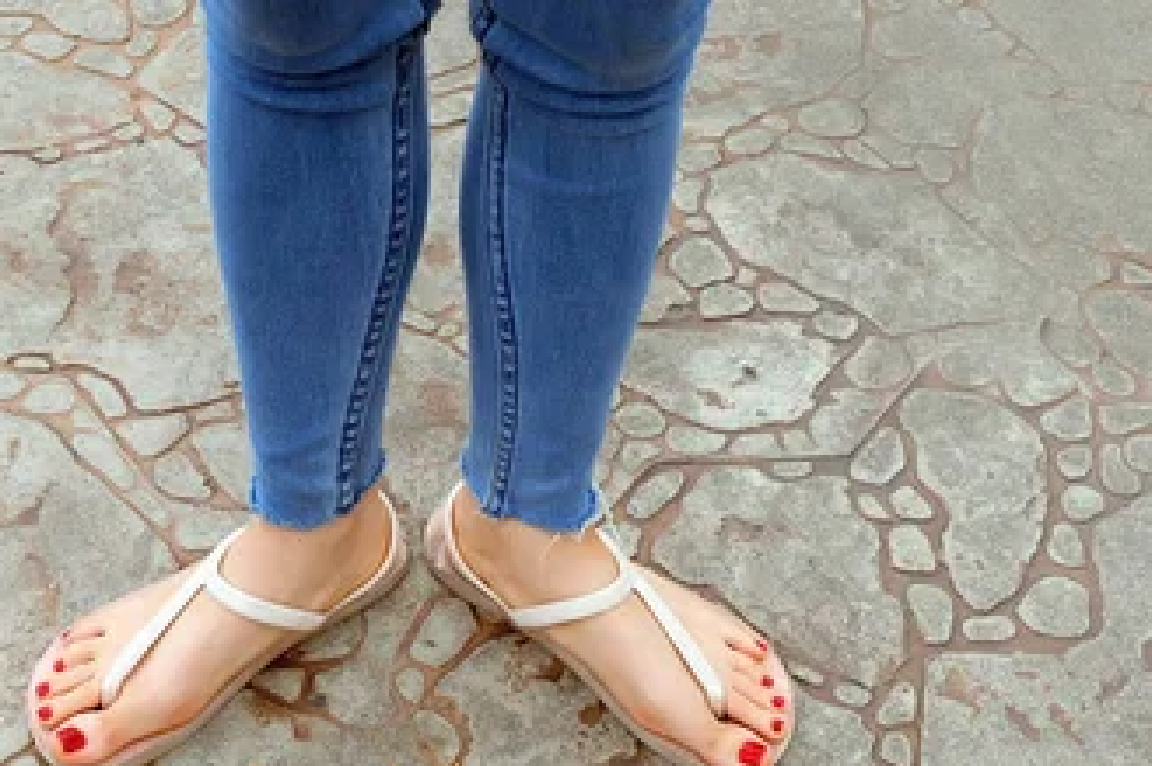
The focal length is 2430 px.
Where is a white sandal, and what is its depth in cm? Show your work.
Location: (236, 606)
Edges: (36, 750), (400, 533)
Size in the image = √((400 - 36)² + (750 - 533)²) = 424 px
Real size ≈ 22.0 cm
Depth = focal length · real size / size in the image = 2430 · 22.0 / 424 = 126.1 cm
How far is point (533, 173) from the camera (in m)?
1.063
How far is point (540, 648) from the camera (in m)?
1.327
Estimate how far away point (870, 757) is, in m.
1.299
